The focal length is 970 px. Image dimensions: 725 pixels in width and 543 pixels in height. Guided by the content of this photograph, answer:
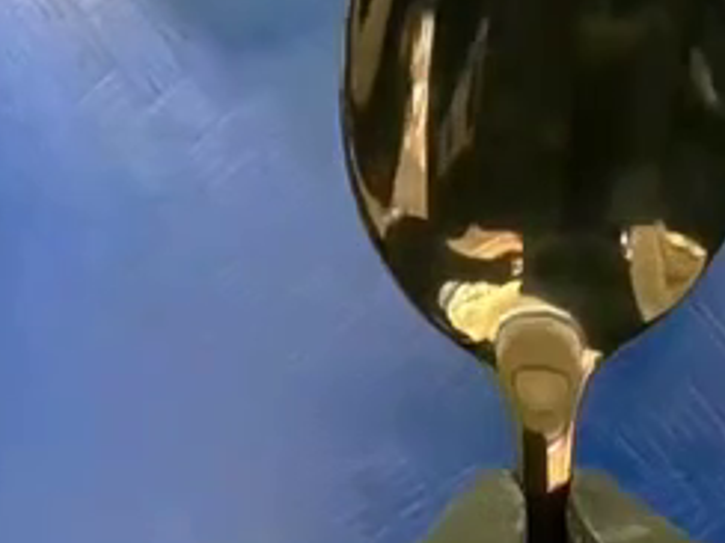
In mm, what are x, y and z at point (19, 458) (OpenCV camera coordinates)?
(-50, 28, 148)

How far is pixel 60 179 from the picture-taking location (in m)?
0.147

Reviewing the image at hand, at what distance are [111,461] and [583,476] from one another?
0.074 m

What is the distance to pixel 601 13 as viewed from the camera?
95 millimetres

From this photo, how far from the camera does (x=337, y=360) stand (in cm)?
13.2

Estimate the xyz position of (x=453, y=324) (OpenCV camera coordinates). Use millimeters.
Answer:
(10, 6, 103)

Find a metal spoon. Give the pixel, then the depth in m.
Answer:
(566, 66), 0.096 m

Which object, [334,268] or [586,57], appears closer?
[586,57]

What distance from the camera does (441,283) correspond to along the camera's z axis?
0.335 feet

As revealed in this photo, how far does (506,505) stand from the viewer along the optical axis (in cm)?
9.1

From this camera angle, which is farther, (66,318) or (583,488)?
(66,318)

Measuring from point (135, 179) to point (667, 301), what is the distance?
7.8cm

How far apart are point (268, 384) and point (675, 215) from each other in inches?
2.44

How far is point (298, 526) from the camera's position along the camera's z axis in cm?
13.3

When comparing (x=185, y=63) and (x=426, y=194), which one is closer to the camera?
(x=426, y=194)

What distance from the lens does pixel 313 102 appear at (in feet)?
0.440

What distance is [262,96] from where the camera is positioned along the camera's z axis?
136 mm
